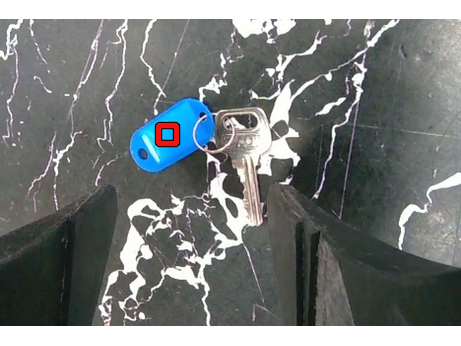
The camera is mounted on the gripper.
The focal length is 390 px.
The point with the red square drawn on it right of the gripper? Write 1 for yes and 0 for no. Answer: 0
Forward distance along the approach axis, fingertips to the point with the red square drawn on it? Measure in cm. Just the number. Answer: 3.3
